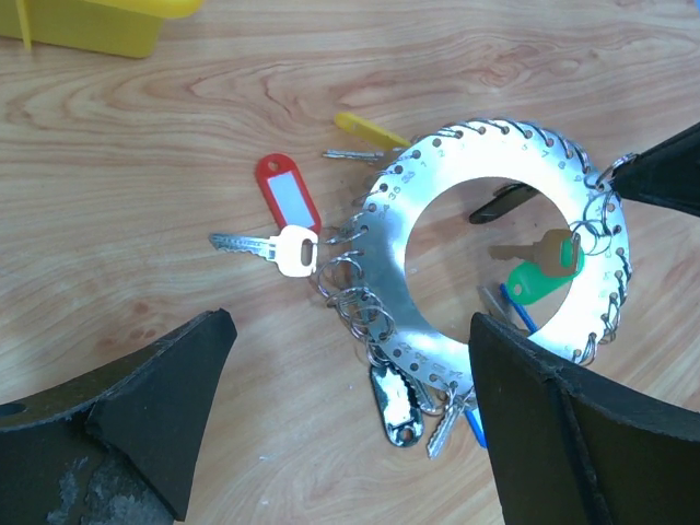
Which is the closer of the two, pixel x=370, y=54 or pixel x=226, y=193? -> I'd say pixel x=226, y=193.
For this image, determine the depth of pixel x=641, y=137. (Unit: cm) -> About 43.1cm.
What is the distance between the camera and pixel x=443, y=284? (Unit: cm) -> 28.0cm.
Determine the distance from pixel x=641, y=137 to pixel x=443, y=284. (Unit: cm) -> That's roughly 29.0cm.
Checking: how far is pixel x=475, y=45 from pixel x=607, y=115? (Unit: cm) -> Approximately 15.2cm.
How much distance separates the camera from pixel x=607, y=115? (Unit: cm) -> Somewhere near 41.1cm.
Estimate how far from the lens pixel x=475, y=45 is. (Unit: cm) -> About 34.5cm from the camera.
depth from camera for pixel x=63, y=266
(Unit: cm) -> It's roughly 18.8cm from the lens.
